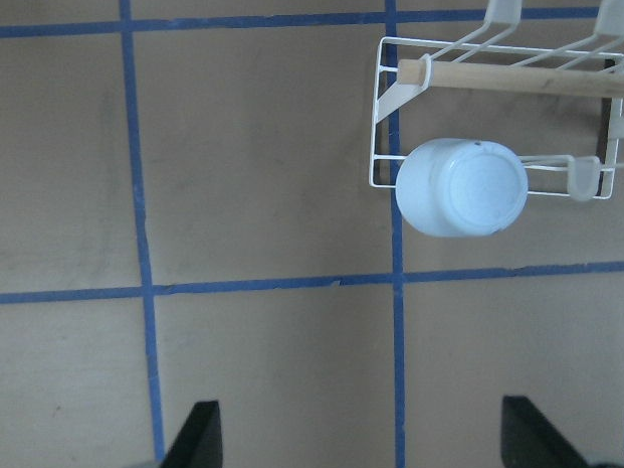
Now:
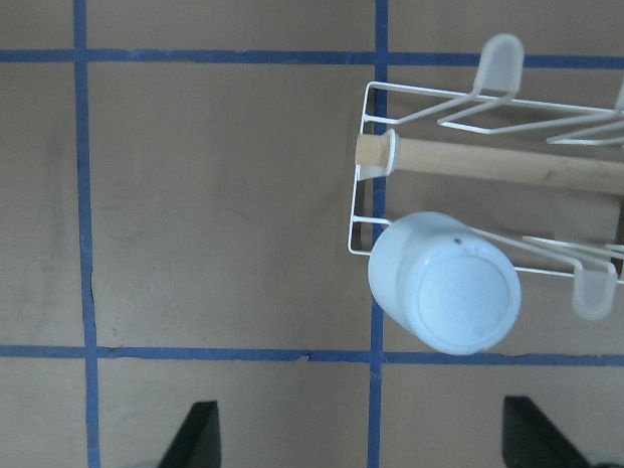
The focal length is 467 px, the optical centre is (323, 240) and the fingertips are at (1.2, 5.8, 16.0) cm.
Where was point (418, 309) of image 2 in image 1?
[450, 200]
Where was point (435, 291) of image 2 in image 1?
[461, 185]
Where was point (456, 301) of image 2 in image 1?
[478, 191]
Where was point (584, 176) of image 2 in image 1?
[573, 83]
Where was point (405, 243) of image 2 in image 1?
[432, 154]
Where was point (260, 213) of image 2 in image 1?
[292, 158]
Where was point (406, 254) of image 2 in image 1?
[435, 160]
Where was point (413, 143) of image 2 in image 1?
[443, 64]
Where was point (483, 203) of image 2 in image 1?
[482, 137]
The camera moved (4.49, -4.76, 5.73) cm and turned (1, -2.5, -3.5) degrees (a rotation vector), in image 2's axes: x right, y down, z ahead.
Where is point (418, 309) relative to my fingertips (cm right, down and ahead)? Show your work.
Match in image 1: (450, 200)
Lens distortion: small
Corrected for the turn = (450, 200) rotated by (-1, 2.5, 3.5) degrees = (474, 216)
Disparity in y = 216 - 309 = -93 px
Pixels from centre = 216 - 240 = -24 px
Depth = (focal length × move down - pixels from centre × move ahead) / disparity = (467 × (-4.76) - (-24) × 5.73) / (-93) = (-2222.92 - (-137.52)) / (-93) = -2085.4 / (-93) = 22.4 cm
Right of the camera = (x - centre x) × depth / focal length = (418 - 323) × 22.4 / 467 = 4.6 cm
Down from the camera = (y - centre y) × depth / focal length = (309 - 240) × 22.4 / 467 = 3.3 cm
From the fingertips = (right, down, depth) - fingertips = (4.6, 3.3, 22.4) - (1.2, 5.8, 16.0) = (3.4, -2.5, 6.4) cm
Between the fingers? no
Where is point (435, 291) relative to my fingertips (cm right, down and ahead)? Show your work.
Match in image 1: (461, 185)
Lens distortion: small
Corrected for the turn = (461, 185) rotated by (-1, 2.5, 3.5) degrees = (486, 202)
Disparity in y = 202 - 291 = -89 px
Pixels from centre = 202 - 240 = -38 px
Depth = (focal length × move down - pixels from centre × move ahead) / disparity = (467 × (-4.76) - (-38) × 5.73) / (-89) = (-2222.92 - (-217.74)) / (-89) = -2005.18 / (-89) = 22.5 cm
Right of the camera = (x - centre x) × depth / focal length = (435 - 323) × 22.5 / 467 = 5.4 cm
Down from the camera = (y - centre y) × depth / focal length = (291 - 240) × 22.5 / 467 = 2.5 cm
From the fingertips = (right, down, depth) - fingertips = (5.4, 2.5, 22.5) - (1.2, 5.8, 16.0) = (4.2, -3.3, 6.5) cm
Between the fingers? no
